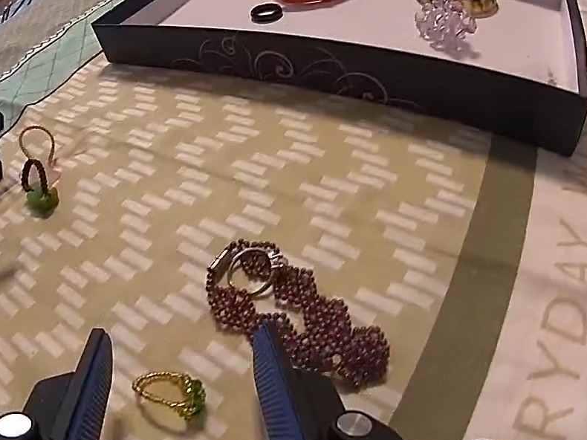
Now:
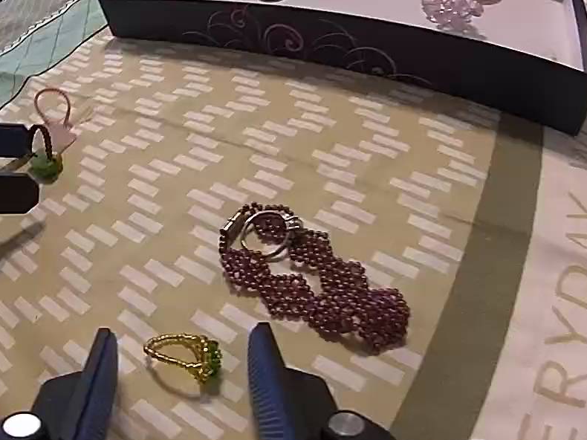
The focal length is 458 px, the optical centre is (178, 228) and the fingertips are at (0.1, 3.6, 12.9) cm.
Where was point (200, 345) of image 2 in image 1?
[185, 385]
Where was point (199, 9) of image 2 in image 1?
[190, 36]
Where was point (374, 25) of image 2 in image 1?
[363, 51]
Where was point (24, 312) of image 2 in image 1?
[22, 347]
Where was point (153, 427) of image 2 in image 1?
out of view
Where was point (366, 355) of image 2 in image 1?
[347, 392]
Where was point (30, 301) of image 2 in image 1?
[27, 337]
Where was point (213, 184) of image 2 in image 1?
[202, 220]
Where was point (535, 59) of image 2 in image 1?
[527, 82]
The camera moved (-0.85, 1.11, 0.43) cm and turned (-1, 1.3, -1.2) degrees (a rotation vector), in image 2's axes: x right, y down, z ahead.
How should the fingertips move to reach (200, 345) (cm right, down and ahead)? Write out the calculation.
In image 1: (185, 385)
Lens distortion: small
Without the rotation = (185, 385) rotated by (1, -1.3, 1.2) degrees = (171, 376)
Shift in y = 376 - 345 = 31 px
Pixels from centre = 376 - 228 = 148 px
Depth = (focal length * move down - pixels from centre * move ahead) / shift = (458 * 1.11 - 148 * 0.43) / 31 = (508.38 - 63.64) / 31 = 444.74 / 31 = 14.3 cm
Right of the camera = (x - centre x) * depth / focal length = (200 - 178) * 14.3 / 458 = 0.7 cm
Down from the camera = (y - centre y) * depth / focal length = (345 - 228) * 14.3 / 458 = 3.7 cm
From the fingertips = (right, down, depth) - fingertips = (0.7, 3.7, 14.3) - (0.1, 3.6, 12.9) = (0.6, 0.1, 1.4) cm
Between the fingers? maybe
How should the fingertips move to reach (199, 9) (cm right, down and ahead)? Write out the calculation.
In image 1: (190, 36)
Lens distortion: too large to triangulate
Depth ≈ 24.0 cm
Right of the camera ≈ 1.2 cm
Down from the camera ≈ -12.6 cm
From the fingertips = (right, down, depth) - fingertips = (1.2, -12.6, 24.0) - (0.1, 3.6, 12.9) = (1.1, -16.2, 11.1) cm
Between the fingers? no
